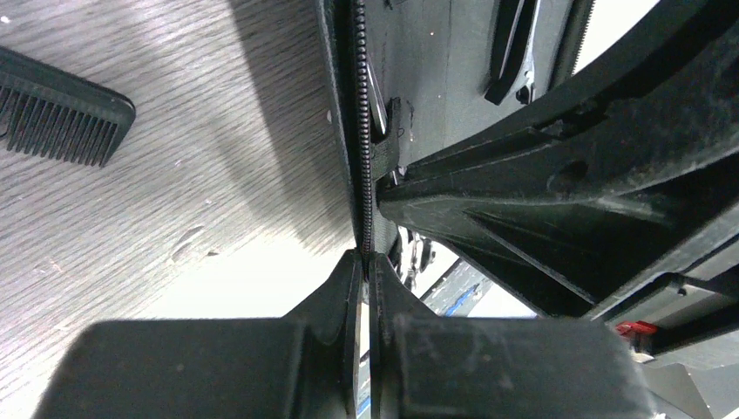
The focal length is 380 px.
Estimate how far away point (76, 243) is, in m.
0.106
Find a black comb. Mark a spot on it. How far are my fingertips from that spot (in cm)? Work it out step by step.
Where the fingertips would meet: pixel (361, 257), depth: about 14.9 cm
Black comb: pixel (65, 117), depth: about 9.0 cm
Forward = object depth - fingertip depth = 9.0 - 14.9 = -5.9 cm
Right of the fingertips: about -7.0 cm
Down from the fingertips: about -4.1 cm
Distance = sqrt(forward^2 + right^2 + down^2) = sqrt((-5.9)^2 + (-7.0)^2 + (-4.1)^2) = 10.0 cm
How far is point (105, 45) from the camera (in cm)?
9.1
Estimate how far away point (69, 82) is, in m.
0.088
